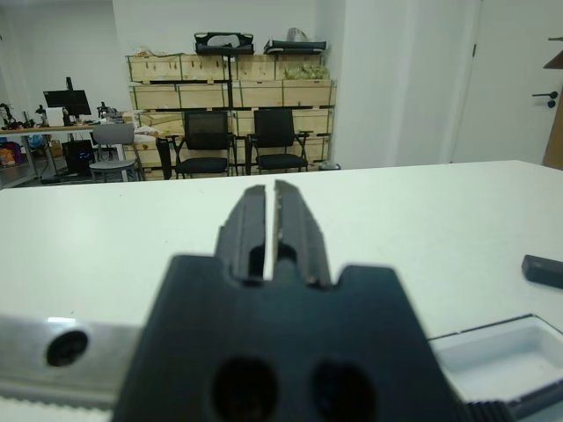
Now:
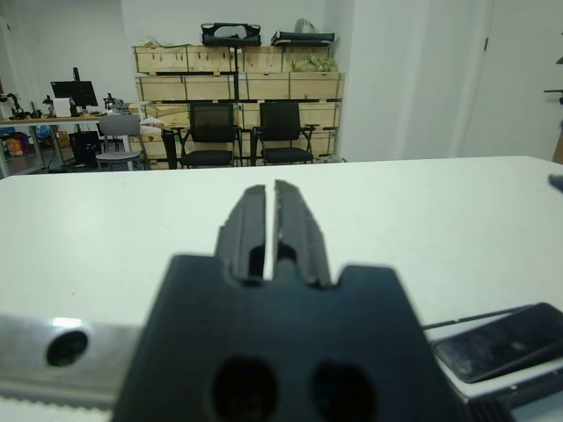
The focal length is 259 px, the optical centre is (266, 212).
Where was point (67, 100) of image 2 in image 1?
[60, 109]
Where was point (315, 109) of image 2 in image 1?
[308, 116]
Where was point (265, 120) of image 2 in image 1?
[259, 127]
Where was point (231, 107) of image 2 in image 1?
[225, 115]
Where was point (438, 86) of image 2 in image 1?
[428, 92]
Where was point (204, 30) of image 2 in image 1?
[197, 39]
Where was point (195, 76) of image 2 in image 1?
[189, 84]
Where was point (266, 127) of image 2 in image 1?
[260, 134]
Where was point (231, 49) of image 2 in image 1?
[225, 58]
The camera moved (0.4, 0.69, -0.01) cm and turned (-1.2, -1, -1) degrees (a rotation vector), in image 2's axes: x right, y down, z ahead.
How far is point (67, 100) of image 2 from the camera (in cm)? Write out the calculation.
Match in image 1: (60, 109)
Lens distortion: small
Without the rotation = (60, 109) rotated by (1.2, 1, 1) degrees = (67, 101)
Disparity in y = 101 - 100 = 1 px, too small to triangulate
Depth ≈ 281.3 cm
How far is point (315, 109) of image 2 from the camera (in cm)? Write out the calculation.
Match in image 1: (308, 116)
Lens distortion: small
Without the rotation = (308, 116) rotated by (1.2, 1, 1) degrees = (315, 110)
Disparity in y = 110 - 109 = 1 px, too small to triangulate
Depth ≈ 250.3 cm
